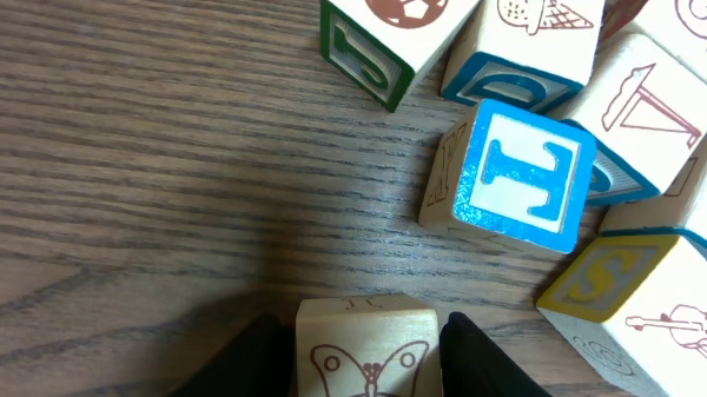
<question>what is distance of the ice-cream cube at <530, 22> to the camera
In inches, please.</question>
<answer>3.6</answer>
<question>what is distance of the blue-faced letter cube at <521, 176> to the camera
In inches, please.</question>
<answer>3.4</answer>
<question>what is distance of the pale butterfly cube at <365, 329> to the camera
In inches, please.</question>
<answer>3.1</answer>
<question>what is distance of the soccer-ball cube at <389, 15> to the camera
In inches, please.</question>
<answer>3.5</answer>
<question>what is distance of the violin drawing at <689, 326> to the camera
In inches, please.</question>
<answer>3.3</answer>
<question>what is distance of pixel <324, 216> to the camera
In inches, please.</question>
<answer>4.4</answer>
